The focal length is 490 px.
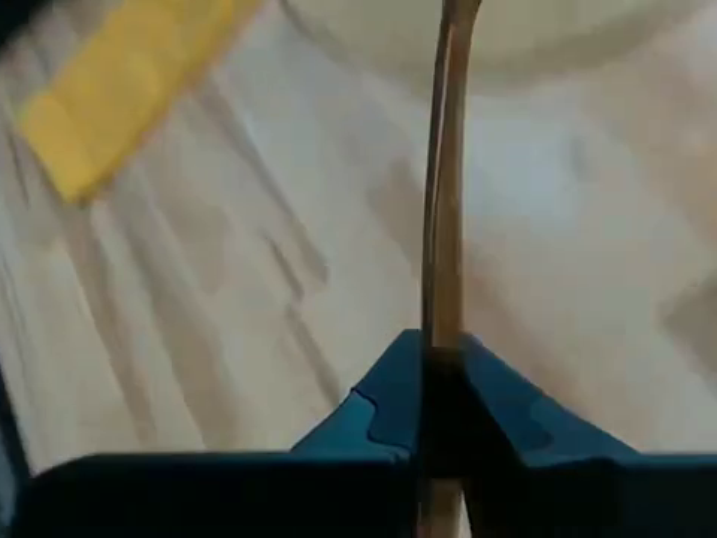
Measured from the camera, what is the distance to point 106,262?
0.381 meters

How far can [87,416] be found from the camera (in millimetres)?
360

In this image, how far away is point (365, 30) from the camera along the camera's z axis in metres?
0.331

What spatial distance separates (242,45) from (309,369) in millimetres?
249

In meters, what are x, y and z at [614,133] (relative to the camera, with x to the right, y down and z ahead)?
(0.142, -0.075, 0.259)

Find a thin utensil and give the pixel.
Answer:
(448,178)

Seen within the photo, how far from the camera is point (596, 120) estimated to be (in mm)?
264

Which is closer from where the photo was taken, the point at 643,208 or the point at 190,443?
the point at 643,208

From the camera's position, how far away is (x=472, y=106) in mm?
293

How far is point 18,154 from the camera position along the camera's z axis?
447 mm

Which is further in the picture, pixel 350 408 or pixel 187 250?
pixel 187 250

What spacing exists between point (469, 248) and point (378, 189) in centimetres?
7.1

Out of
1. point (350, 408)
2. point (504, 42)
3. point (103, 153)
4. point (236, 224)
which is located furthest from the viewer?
point (103, 153)

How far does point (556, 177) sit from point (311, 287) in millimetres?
161

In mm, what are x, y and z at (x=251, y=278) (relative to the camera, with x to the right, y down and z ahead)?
(-71, 7, 329)

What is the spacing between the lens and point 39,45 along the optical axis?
466mm

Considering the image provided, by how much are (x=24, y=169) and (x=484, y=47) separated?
40.1 centimetres

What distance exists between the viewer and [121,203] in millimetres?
387
